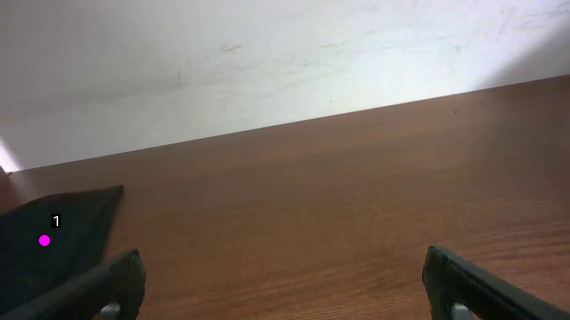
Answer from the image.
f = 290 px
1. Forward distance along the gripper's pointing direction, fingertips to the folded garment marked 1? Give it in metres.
approximately 0.214 m
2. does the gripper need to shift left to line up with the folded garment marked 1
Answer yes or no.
yes
